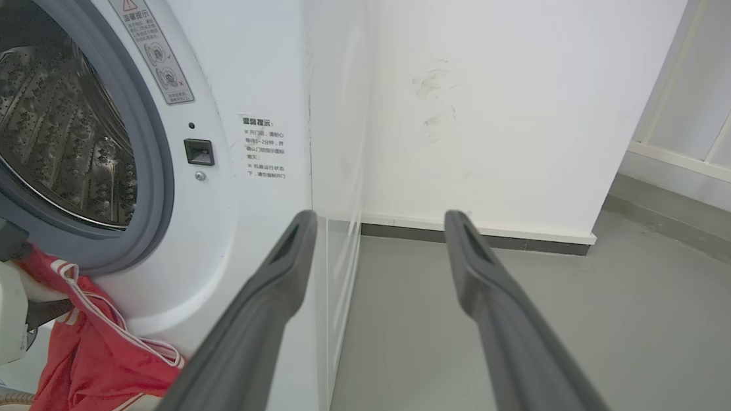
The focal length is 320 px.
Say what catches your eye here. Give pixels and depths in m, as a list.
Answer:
- sticker (151,47): 0.241 m

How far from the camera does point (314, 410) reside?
1.434ft

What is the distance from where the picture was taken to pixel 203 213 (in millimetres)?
312

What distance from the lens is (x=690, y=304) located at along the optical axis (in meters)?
0.809

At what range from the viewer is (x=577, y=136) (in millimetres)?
814

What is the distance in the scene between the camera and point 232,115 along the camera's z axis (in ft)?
0.783

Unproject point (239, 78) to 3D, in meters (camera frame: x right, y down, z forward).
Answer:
(-0.087, -0.088, 0.225)

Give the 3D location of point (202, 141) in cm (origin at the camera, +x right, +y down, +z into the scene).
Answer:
(-13.5, -5.4, 27.3)

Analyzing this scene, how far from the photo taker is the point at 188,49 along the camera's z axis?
23.6 cm

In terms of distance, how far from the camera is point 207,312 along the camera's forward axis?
35.0 centimetres

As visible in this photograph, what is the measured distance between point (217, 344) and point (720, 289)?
1.330 meters

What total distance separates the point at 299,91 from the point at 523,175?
0.816m

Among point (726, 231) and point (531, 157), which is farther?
point (726, 231)

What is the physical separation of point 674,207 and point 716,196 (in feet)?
0.690

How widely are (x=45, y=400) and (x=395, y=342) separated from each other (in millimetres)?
549

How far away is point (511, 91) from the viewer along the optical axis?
0.782 meters

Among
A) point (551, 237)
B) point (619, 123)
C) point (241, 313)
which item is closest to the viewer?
point (241, 313)

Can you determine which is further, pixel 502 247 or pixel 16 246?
pixel 502 247
